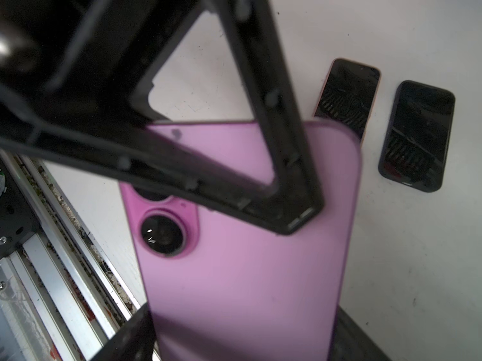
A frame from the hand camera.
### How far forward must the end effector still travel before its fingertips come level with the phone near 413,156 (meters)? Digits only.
0.205

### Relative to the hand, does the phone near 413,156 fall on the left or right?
right

